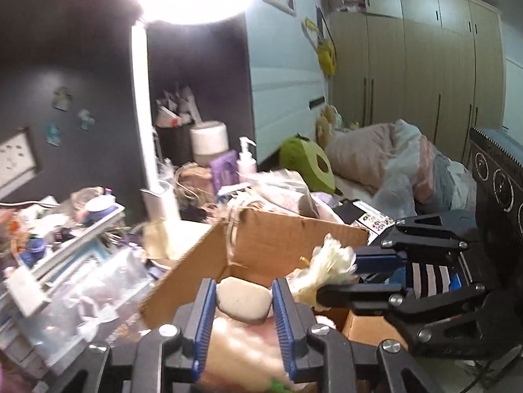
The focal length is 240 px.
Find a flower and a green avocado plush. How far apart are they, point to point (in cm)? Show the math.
Flower: at (329, 267), depth ≈ 14.4 cm
Green avocado plush: at (310, 163), depth ≈ 84.7 cm
Difference in the image plane ≈ 31.0 cm
Depth difference = 84.7 - 14.4 = 70.3 cm
Distance = √(difference in the image plane² + depth difference²) = √(31.0² + 70.3²) = 76.8 cm
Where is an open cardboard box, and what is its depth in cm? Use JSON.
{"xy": [284, 232], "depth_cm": 26.1}
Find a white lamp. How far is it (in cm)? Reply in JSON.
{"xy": [141, 100], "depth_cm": 34.0}
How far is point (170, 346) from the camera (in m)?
0.073
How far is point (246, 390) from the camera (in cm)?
18.5
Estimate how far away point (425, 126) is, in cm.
182.7
